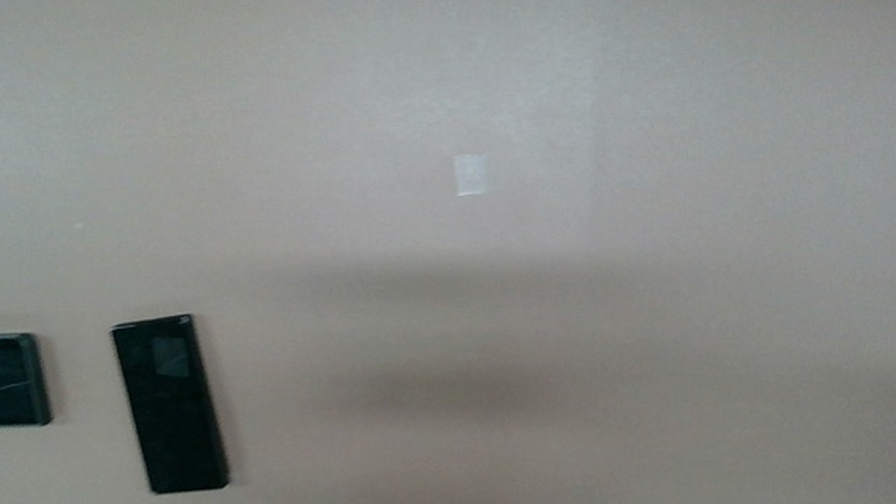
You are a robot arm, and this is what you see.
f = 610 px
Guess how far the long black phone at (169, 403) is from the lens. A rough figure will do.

52 cm

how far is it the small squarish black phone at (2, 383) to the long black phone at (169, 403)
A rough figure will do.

15 cm

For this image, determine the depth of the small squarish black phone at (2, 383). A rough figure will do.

53 cm

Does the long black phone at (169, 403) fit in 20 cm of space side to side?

yes

